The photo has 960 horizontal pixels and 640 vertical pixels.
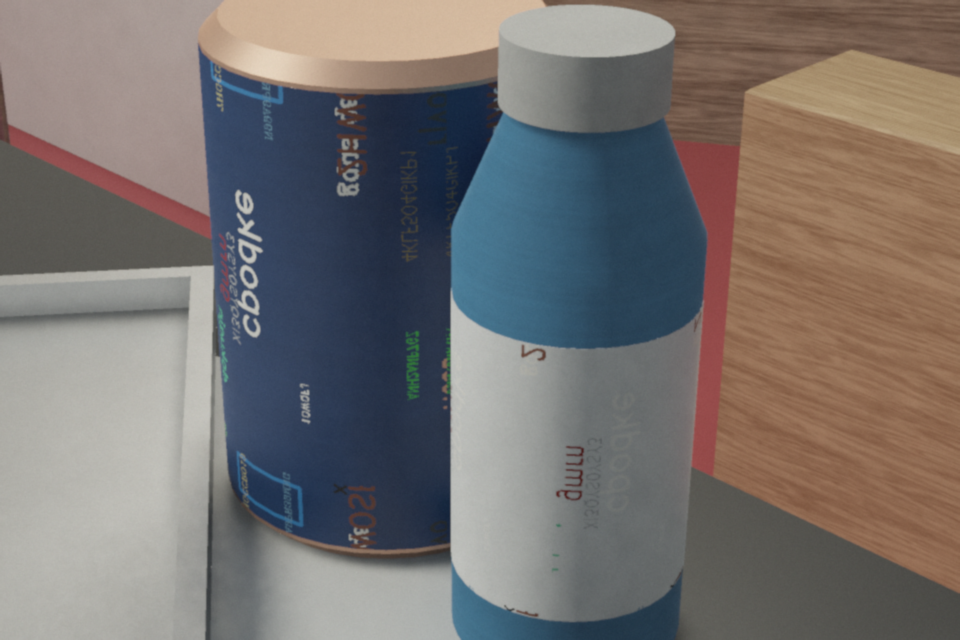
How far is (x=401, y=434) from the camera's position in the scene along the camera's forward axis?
339 millimetres

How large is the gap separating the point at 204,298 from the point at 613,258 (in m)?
0.184

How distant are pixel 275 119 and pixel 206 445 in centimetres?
9.2

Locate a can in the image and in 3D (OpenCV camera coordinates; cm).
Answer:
(343, 254), at (-2.6, -1.3, 32.1)

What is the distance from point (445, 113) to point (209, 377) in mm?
121

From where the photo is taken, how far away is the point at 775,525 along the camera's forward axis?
0.370 meters

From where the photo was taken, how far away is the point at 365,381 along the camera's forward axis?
33.3cm

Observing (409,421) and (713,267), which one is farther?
(713,267)

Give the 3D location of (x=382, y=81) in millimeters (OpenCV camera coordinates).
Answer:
(-18, -44, 306)

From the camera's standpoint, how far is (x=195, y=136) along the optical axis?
8.634 feet

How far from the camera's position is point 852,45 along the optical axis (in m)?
2.859

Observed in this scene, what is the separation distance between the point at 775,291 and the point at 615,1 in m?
1.261

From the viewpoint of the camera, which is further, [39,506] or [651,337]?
[39,506]

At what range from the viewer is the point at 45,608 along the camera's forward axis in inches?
13.21

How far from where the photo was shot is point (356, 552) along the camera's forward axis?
352 mm

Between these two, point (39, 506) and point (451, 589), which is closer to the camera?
point (451, 589)

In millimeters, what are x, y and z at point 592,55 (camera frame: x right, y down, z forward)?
(18, -43, 273)

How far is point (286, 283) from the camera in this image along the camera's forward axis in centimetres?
32.8
